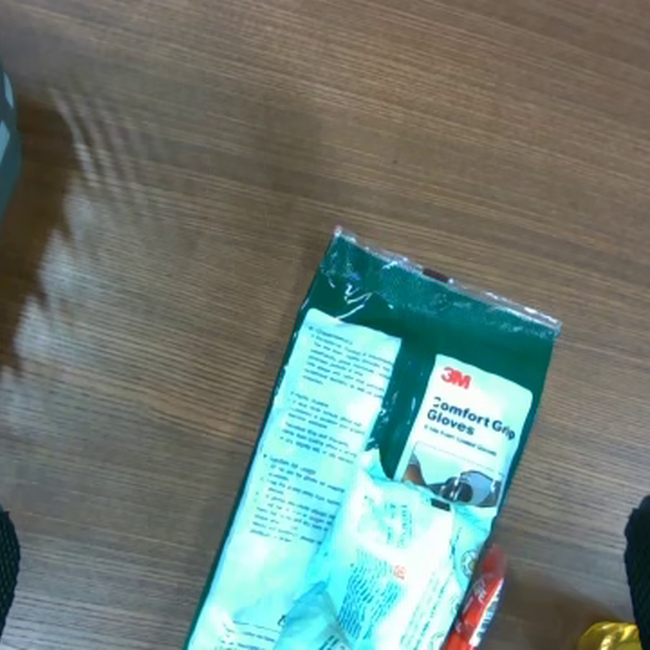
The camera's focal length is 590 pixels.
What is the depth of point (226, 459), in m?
0.300
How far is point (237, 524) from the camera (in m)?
0.281
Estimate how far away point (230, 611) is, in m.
0.274
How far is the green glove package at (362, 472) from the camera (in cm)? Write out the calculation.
Physical span ≈ 12.4 cm
Edges: (260, 438), (493, 517)
Span in pixels = sqrt((493 - 260)^2 + (517 - 438)^2) = 246 px
Distance = focal length * physical span / span in pixels = 590 * 12.4 / 246 = 29.7 cm
